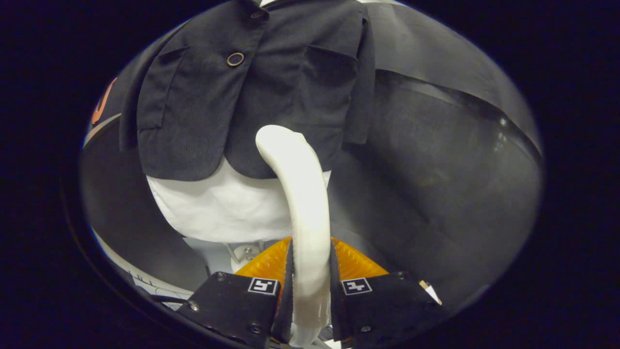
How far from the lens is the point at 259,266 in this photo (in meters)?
0.084

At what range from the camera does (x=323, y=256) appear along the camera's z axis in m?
0.102

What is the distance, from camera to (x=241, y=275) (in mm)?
69

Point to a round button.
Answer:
(236, 59)

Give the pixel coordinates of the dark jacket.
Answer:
(252, 97)

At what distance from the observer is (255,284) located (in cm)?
5.7

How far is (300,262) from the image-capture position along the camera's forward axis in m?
0.097

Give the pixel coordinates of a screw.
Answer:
(247, 251)

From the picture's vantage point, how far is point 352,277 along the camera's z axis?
0.076 meters

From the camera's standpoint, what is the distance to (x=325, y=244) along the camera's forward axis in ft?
0.360

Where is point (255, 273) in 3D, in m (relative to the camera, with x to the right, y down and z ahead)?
(-0.037, 0.071, 0.075)

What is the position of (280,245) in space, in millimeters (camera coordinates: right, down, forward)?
(-29, 68, 119)

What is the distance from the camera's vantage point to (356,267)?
8.7 cm

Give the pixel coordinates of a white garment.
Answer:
(218, 208)

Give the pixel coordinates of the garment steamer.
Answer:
(302, 204)

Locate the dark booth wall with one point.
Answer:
[436,160]
